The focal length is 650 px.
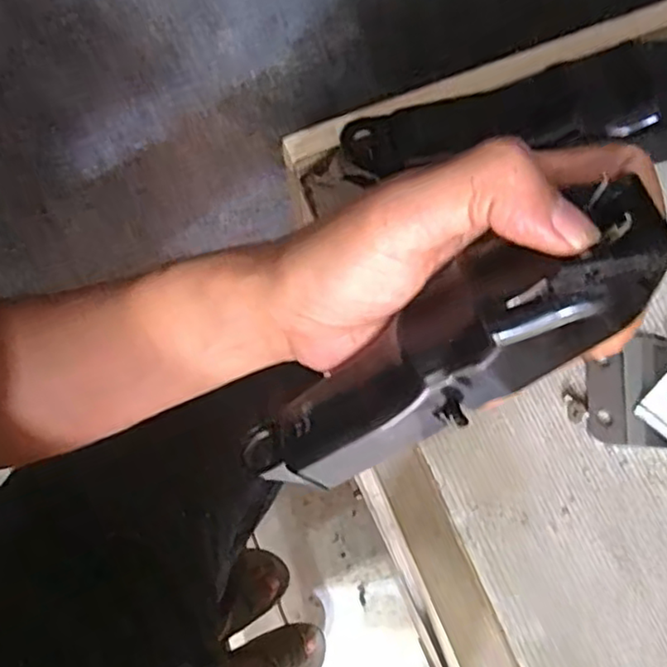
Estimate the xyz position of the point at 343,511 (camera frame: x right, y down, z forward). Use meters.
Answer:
(0.019, 0.308, 1.104)

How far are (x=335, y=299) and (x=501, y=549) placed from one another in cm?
12.1

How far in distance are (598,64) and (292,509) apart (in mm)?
950

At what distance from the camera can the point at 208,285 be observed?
257 mm

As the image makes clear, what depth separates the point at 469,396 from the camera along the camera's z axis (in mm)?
218

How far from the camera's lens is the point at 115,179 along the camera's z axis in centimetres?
48.2

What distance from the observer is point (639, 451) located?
0.838 feet

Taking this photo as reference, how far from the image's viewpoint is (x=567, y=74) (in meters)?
0.276

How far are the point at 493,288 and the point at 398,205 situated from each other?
0.143 ft

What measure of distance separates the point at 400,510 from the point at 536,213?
374mm

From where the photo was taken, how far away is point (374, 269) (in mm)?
199

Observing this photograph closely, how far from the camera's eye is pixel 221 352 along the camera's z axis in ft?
0.904

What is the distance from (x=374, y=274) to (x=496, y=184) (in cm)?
4.4

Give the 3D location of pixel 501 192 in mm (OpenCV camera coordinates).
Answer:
(46, -38, 178)

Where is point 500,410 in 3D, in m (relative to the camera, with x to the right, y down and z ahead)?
(0.068, 0.032, 0.262)

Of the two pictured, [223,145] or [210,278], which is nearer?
[210,278]

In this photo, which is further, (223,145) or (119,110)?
(223,145)

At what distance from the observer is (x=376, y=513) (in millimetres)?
795

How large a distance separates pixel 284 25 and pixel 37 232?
231 millimetres

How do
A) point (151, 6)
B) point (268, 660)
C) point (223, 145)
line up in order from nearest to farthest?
1. point (151, 6)
2. point (223, 145)
3. point (268, 660)

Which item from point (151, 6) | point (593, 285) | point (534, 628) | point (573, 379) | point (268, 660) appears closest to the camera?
point (593, 285)

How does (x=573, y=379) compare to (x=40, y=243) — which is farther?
(x=40, y=243)

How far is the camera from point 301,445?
9.88 inches
